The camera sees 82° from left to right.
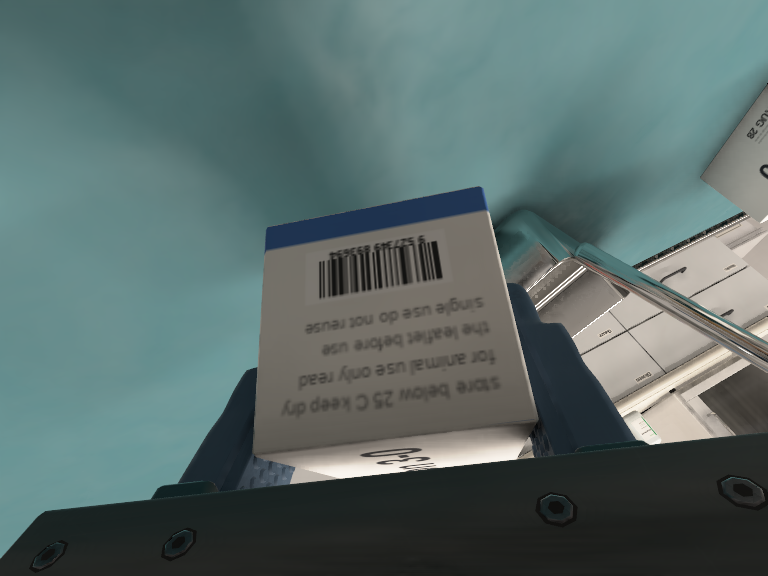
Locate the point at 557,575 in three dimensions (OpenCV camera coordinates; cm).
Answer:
(1.8, 3.0, 4.6)

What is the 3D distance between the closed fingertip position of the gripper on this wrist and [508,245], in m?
0.149

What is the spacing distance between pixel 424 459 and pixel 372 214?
0.067 metres

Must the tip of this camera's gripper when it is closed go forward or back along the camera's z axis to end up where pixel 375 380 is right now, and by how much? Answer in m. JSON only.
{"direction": "back", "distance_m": 0.058}

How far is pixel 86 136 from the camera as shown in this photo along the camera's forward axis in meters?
0.135

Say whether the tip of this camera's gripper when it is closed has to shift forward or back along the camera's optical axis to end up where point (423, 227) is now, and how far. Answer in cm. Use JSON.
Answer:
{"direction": "back", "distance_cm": 4.3}

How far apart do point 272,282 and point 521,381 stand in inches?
2.50

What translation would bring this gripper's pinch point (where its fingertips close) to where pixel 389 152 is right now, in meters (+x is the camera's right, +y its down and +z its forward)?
(-0.005, -0.074, 0.044)

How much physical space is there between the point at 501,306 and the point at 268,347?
5.4 cm

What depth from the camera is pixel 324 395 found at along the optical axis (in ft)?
0.311

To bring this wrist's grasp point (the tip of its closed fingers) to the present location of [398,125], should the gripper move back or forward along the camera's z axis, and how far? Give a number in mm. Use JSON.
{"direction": "forward", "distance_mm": 35}

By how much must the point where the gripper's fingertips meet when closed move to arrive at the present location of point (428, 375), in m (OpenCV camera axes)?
(0.002, 0.005, -0.060)

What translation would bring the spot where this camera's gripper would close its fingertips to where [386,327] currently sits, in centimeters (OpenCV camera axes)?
(-0.7, -0.4, -5.3)

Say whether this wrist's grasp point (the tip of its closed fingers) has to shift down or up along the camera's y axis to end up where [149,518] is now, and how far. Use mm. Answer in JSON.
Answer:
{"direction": "down", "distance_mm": 21}

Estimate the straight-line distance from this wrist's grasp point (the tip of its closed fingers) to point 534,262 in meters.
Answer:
0.142

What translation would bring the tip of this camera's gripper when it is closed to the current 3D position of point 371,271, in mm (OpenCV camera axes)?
(-10, -17, -45)

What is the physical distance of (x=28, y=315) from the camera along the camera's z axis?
6.90 inches

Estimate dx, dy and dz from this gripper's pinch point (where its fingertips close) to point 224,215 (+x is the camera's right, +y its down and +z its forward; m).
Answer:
(-0.073, -0.043, 0.030)

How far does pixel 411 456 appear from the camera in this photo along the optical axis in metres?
0.111

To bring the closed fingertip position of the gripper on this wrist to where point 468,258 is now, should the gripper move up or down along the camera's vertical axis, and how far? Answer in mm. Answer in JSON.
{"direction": "up", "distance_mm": 20}
